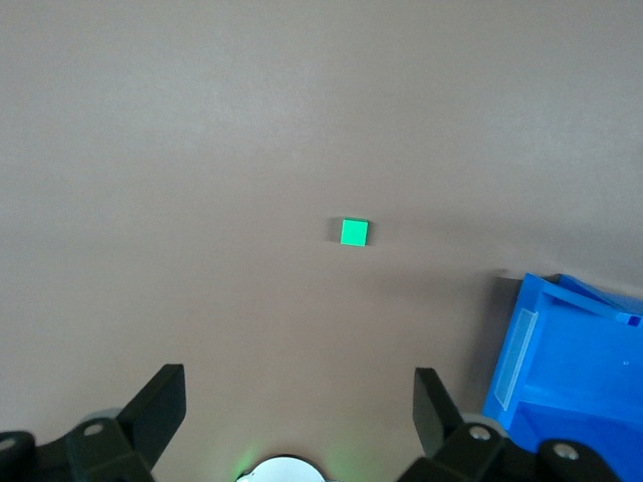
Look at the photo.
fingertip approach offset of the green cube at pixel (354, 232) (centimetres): 40
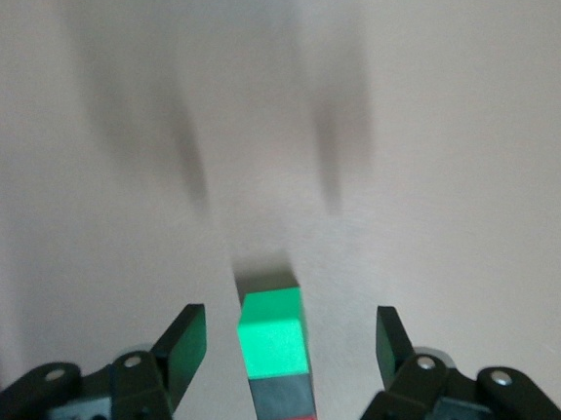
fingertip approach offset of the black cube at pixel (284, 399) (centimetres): 2
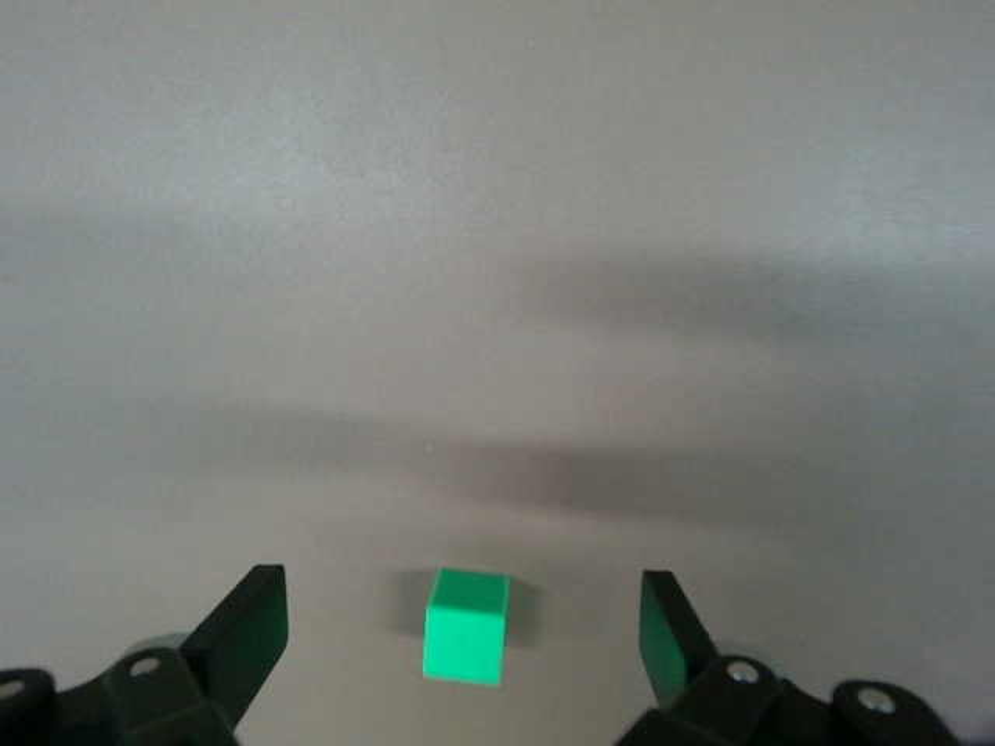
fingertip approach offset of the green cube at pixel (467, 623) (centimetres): 10
